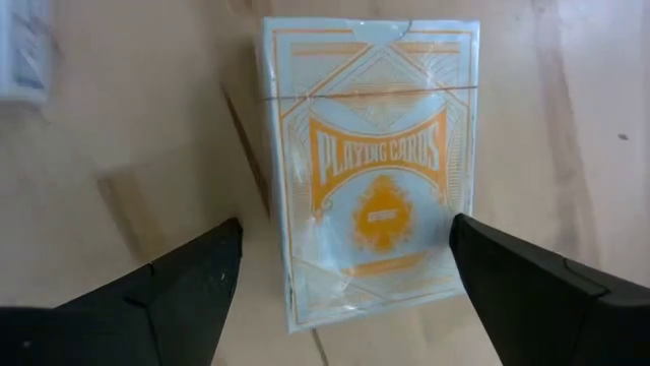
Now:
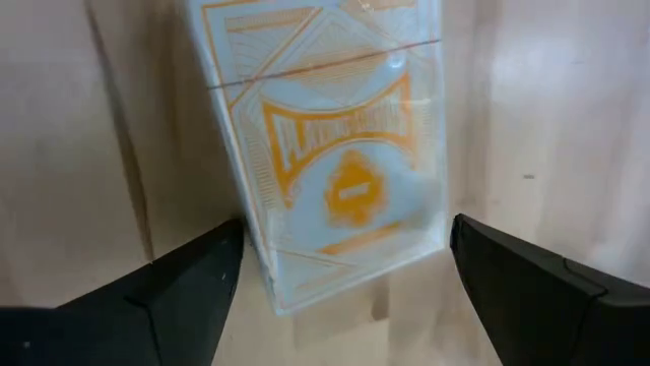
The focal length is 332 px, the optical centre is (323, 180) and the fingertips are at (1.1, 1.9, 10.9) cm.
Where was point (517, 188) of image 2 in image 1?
[613, 149]
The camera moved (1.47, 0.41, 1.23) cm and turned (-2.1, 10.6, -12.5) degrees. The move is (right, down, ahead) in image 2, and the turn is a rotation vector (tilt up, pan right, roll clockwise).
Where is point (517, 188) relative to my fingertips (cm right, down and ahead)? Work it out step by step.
In image 1: (613, 149)
Lens distortion: too large to triangulate
Depth ≈ 15.7 cm
Right of the camera = (x - centre x) × depth / focal length = (517 - 323) × 15.7 / 332 = 9.2 cm
Down from the camera = (y - centre y) × depth / focal length = (188 - 180) × 15.7 / 332 = 0.4 cm
From the fingertips = (right, down, depth) - fingertips = (9.2, 0.4, 15.7) - (1.1, 1.9, 10.9) = (8.1, -1.5, 4.8) cm
Between the fingers? no
